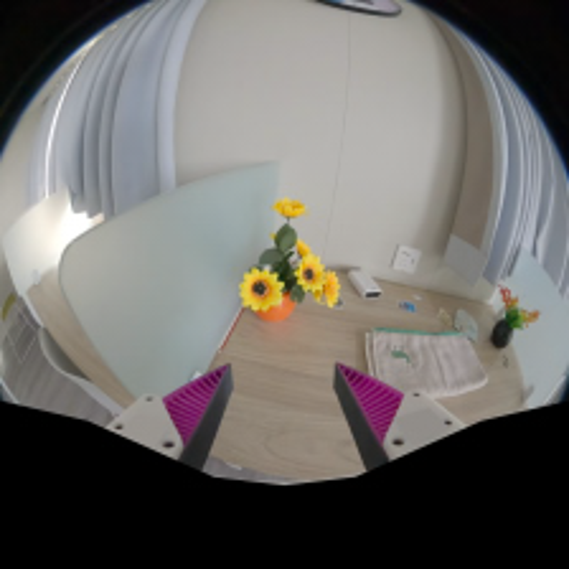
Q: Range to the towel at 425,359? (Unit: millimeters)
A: 422
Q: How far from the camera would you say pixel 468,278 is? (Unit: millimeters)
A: 463
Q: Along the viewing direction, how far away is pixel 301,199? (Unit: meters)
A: 0.625
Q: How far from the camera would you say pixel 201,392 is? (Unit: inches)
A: 4.3
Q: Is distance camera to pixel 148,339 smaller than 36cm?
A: Yes
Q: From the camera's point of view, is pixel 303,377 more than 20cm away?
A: Yes
